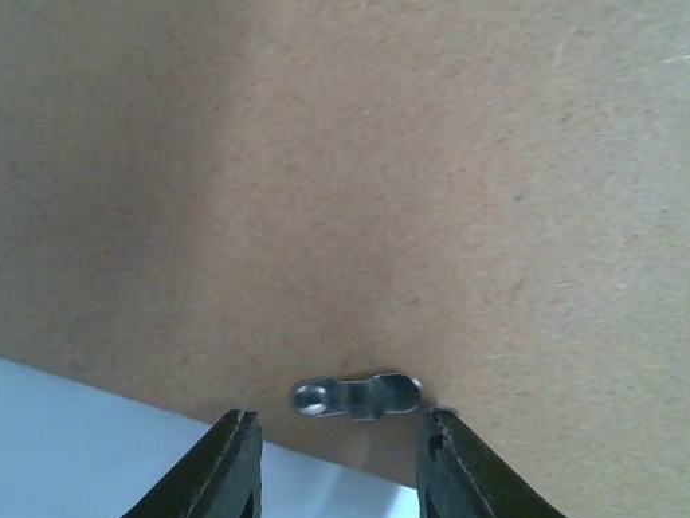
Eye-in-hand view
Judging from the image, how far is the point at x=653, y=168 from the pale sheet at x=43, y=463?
About 13.6 centimeters.
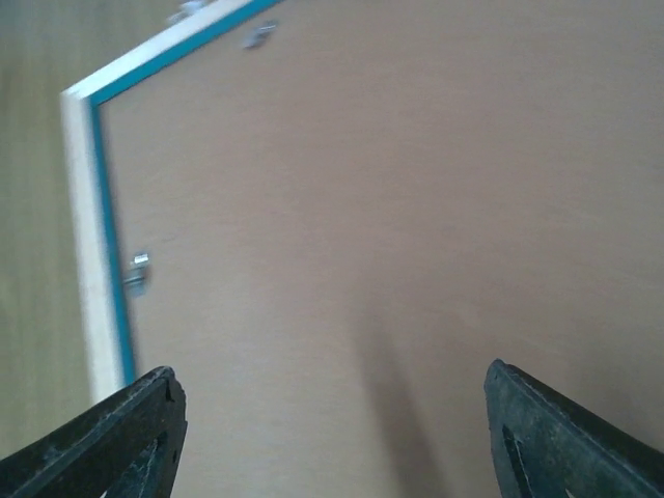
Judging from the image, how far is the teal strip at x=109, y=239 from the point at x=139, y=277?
About 3.0 centimeters.
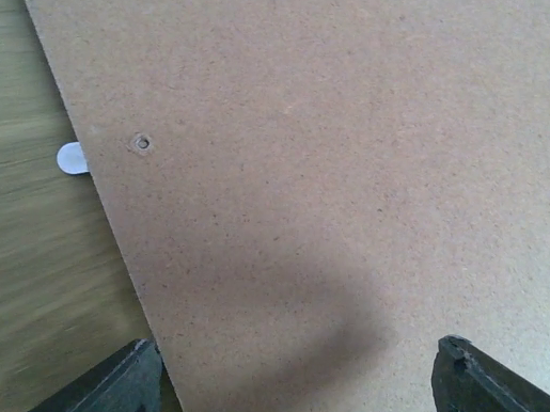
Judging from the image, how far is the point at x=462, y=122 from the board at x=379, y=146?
About 3.8 centimeters.
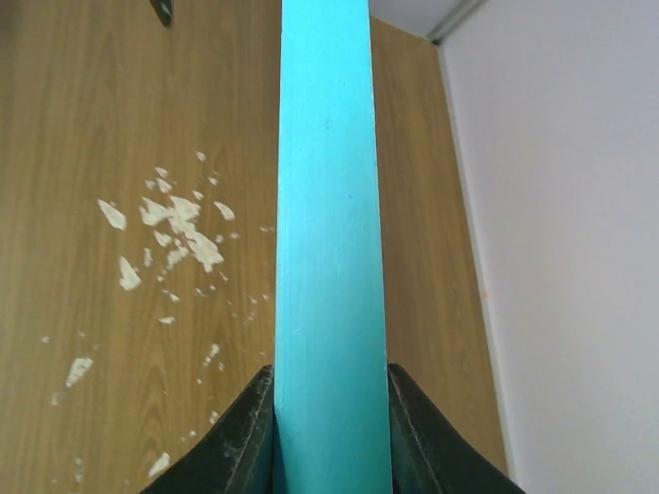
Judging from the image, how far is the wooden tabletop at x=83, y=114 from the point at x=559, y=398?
About 71.2 centimeters.
